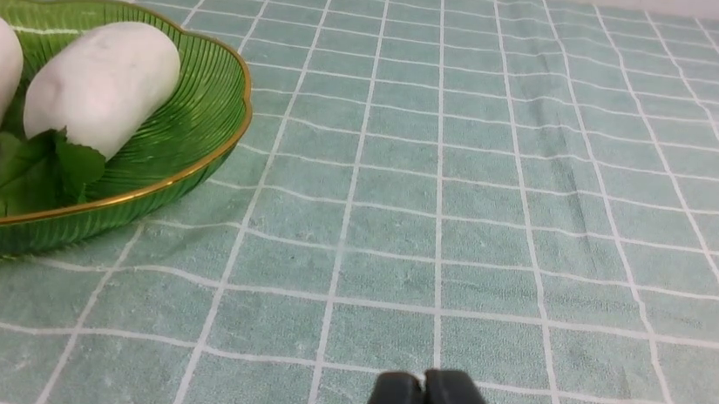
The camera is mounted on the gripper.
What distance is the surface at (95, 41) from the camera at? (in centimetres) Roughly 40.9 centimetres.
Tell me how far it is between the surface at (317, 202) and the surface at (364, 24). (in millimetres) Approximately 261 millimetres.
